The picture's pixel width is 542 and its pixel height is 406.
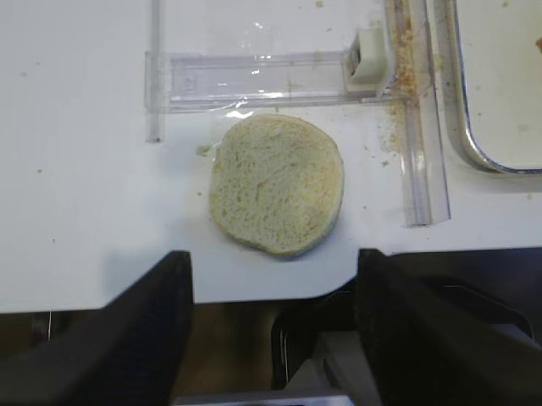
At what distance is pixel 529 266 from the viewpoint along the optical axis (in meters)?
0.28

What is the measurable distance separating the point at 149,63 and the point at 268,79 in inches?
3.21

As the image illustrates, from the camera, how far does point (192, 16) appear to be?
0.29 m

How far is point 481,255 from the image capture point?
10.52 inches

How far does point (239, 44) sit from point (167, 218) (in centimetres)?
12.8

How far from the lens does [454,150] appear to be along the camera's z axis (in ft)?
0.90

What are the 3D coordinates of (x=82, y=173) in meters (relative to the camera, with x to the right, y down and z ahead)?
(-0.122, -0.007, 0.270)

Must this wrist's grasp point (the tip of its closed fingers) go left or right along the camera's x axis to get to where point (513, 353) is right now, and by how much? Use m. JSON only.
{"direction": "right", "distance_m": 0.037}

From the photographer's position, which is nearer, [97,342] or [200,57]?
[97,342]

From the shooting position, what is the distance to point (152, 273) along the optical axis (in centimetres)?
10.0

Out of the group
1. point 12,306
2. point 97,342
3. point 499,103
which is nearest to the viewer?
point 97,342

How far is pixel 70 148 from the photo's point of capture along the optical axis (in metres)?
0.27

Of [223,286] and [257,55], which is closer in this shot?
[223,286]

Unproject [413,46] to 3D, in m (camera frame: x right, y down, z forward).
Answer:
(0.096, -0.093, 0.285)

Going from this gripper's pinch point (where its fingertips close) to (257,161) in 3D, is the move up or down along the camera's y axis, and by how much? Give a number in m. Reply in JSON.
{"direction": "up", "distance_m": 0.041}

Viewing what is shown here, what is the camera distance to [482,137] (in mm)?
273

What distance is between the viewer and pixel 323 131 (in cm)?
27.6

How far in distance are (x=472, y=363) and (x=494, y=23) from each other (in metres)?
0.29

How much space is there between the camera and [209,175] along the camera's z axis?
0.27m

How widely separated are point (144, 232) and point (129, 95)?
0.305 feet

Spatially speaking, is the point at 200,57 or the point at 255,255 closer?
the point at 255,255

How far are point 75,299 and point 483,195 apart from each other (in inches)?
10.36

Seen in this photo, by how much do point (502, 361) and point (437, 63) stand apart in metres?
0.26

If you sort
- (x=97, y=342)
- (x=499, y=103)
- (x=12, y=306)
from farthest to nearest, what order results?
(x=499, y=103), (x=12, y=306), (x=97, y=342)

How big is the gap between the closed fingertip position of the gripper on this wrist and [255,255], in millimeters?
140

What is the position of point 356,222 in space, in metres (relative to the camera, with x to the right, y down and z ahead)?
(0.054, 0.024, 0.264)

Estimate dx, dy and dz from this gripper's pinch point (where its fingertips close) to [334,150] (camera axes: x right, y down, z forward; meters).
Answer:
(0.038, -0.048, 0.136)
